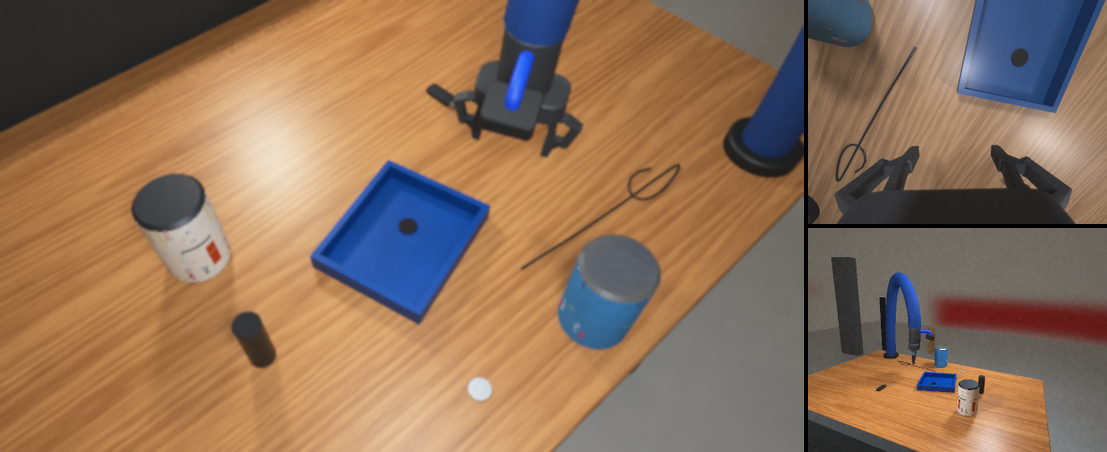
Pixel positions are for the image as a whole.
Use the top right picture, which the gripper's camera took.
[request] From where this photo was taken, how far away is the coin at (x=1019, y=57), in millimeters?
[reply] 174 millimeters
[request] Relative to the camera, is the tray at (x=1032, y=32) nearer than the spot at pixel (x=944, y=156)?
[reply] yes
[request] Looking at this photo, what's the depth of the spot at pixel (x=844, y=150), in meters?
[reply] 0.205 meters
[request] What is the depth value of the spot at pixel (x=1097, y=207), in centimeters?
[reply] 27.3 centimeters
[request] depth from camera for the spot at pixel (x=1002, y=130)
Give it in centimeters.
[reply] 21.0 centimeters
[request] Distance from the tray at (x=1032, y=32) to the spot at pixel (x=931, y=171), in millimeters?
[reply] 262 millimeters
